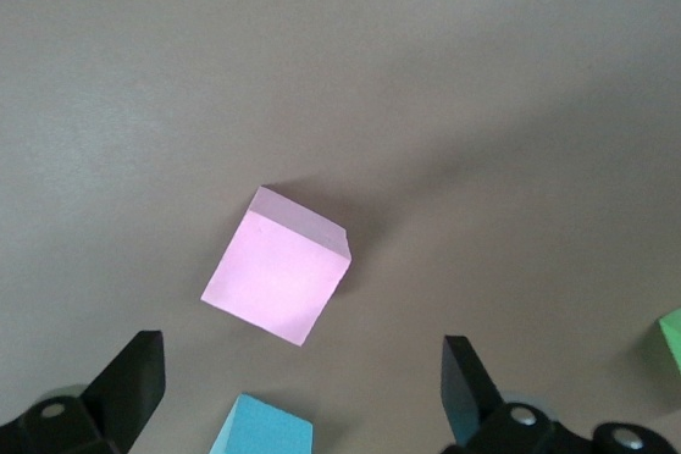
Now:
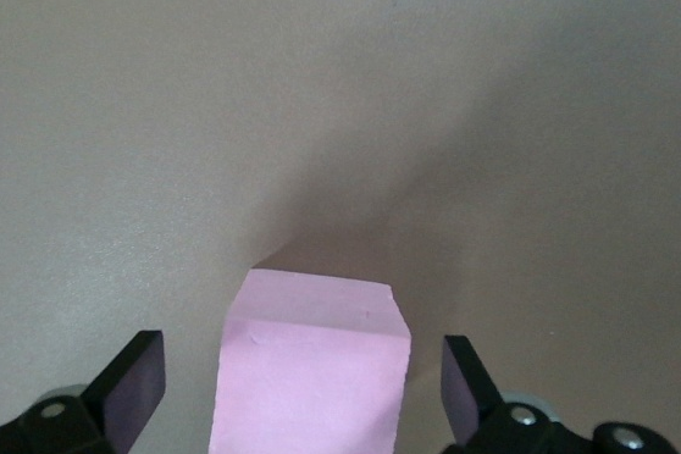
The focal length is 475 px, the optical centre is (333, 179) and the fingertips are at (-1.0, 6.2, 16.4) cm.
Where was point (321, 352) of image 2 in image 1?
[296, 250]
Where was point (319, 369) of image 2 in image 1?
[291, 259]
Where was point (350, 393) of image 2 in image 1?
[304, 280]
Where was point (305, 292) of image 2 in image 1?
[295, 213]
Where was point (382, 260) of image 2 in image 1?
[346, 212]
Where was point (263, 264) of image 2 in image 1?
[269, 186]
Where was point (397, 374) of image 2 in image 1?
[335, 278]
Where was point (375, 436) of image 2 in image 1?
[308, 309]
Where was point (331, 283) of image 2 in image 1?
[311, 214]
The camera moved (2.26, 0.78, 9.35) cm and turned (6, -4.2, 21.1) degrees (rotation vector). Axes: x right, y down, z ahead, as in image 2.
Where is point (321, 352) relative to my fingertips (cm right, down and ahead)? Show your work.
Same point in image 1: (296, 250)
Lens distortion: small
With the camera's turn undone = (296, 250) rotated by (-6, 4.2, -21.1) degrees = (368, 303)
Parallax in y = 303 − 352 = -49 px
Pixels from centre = 303 − 179 = 124 px
Depth = (focal length × move down − pixels from centre × move ahead) / parallax = (475 × 0.78 − 124 × 9.35) / (-49) = (370.5 − 1159.4) / (-49) = -788.9 / (-49) = 16.1 cm
Right of the camera = (x − centre x) × depth / focal length = (321 − 333) × 16.1 / 475 = -0.4 cm
Down from the camera = (y − centre y) × depth / focal length = (352 − 179) × 16.1 / 475 = 5.9 cm
From the fingertips = (right, down, depth) − fingertips = (-0.4, 5.9, 16.1) − (-1.0, 6.2, 16.4) = (0.6, -0.3, -0.3) cm
Would the fingertips close on that exact spot? yes
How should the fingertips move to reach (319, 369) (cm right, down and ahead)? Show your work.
Same point in image 1: (291, 259)
Lens distortion: small
With the camera's turn undone = (291, 259) rotated by (-6, 4.2, -21.1) degrees = (366, 314)
Parallax in y = 314 − 369 = -55 px
Pixels from centre = 314 − 179 = 135 px
Depth = (focal length × move down − pixels from centre × move ahead) / parallax = (475 × 0.78 − 135 × 9.35) / (-55) = (370.5 − 1262.25) / (-55) = -891.75 / (-55) = 16.2 cm
Right of the camera = (x − centre x) × depth / focal length = (319 − 333) × 16.2 / 475 = -0.5 cm
Down from the camera = (y − centre y) × depth / focal length = (369 − 179) × 16.2 / 475 = 6.5 cm
From the fingertips = (right, down, depth) − fingertips = (-0.5, 6.5, 16.2) − (-1.0, 6.2, 16.4) = (0.5, 0.3, -0.2) cm
Would the fingertips close on that exact spot? yes
